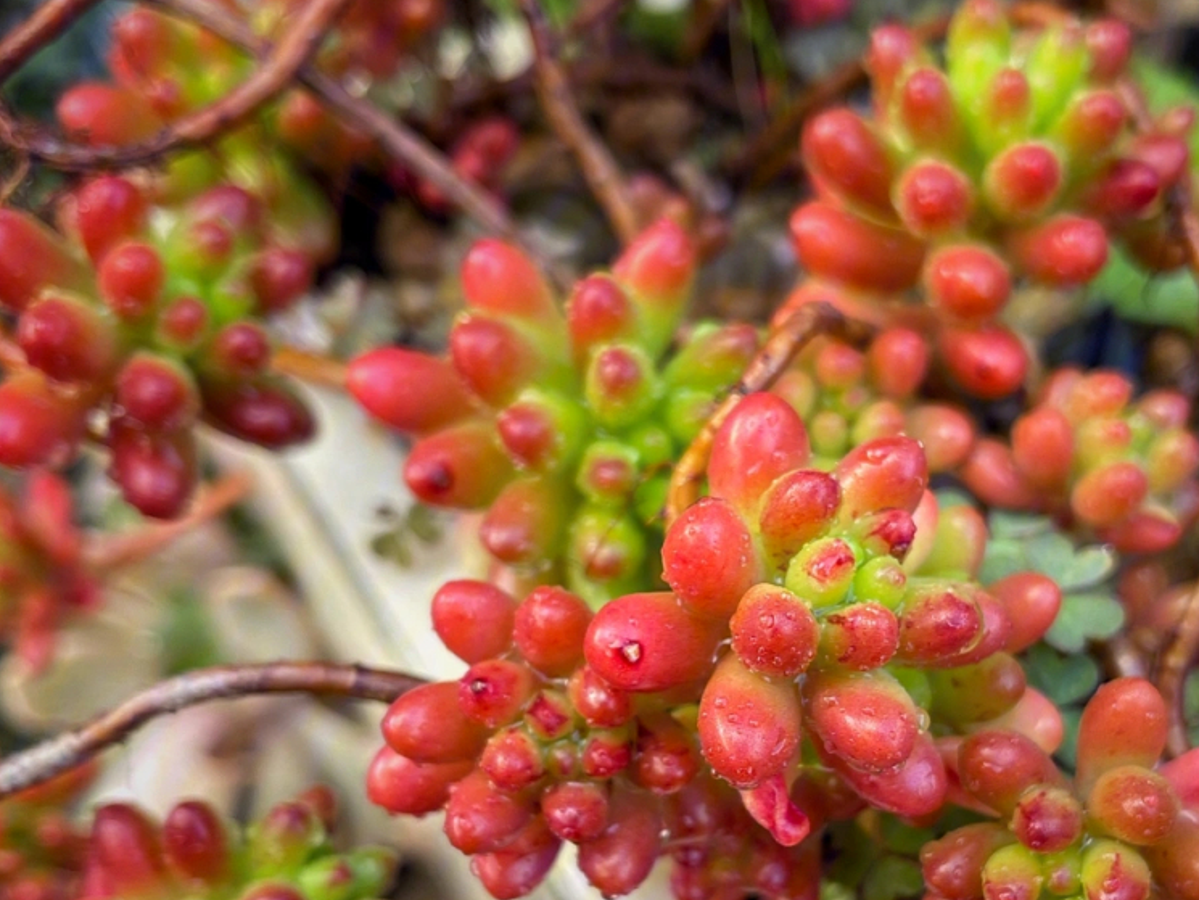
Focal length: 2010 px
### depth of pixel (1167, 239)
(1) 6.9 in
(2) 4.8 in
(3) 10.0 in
(3) 10.0 in

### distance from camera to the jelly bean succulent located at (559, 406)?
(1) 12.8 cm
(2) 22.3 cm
(2) 22.3 cm

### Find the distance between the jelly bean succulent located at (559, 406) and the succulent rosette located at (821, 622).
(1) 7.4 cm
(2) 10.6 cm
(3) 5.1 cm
(3) 5.1 cm

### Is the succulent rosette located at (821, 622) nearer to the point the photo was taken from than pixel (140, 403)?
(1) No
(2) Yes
(2) Yes

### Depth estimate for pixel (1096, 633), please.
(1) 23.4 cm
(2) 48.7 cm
(1) 23.4 cm

